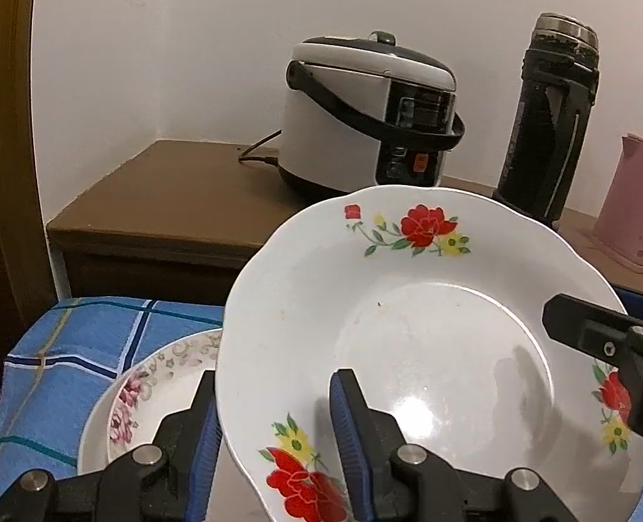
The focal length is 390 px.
Query: How far is the spot at pixel (303, 159) from the spot at pixel (259, 330)?
A: 96.7 cm
B: 56.4 cm
C: 32.9 cm
Result: C: 32.9 cm
Query: What is the distance between the camera and the spot at pixel (317, 487)?
A: 34.8 cm
B: 17.9 cm
C: 9.2 cm
Result: C: 9.2 cm
Query: Distance between the spot at pixel (317, 487) and the spot at pixel (422, 165) please
A: 23.9 cm
B: 38.1 cm
Result: B: 38.1 cm
Query: When you look at this picture and think about how far things are from the camera, which would you say is nearer, the spot at pixel (303, 159) or the spot at pixel (235, 96)?
A: the spot at pixel (235, 96)
B: the spot at pixel (303, 159)
Result: B: the spot at pixel (303, 159)
Query: How far does the spot at pixel (259, 330) lie from the point of view of this shot?
A: 12.2 cm
B: 8.5 cm
C: 17.4 cm
D: 25.0 cm
Result: A: 12.2 cm
Query: In this picture, how far from the camera is the spot at pixel (307, 421)?
A: 11.2 cm
B: 6.2 cm
Result: A: 11.2 cm
Query: Compare the depth of the spot at pixel (10, 105) and the spot at pixel (422, 165); which is closer to the camera?
A: the spot at pixel (10, 105)
B: the spot at pixel (422, 165)
Result: A: the spot at pixel (10, 105)
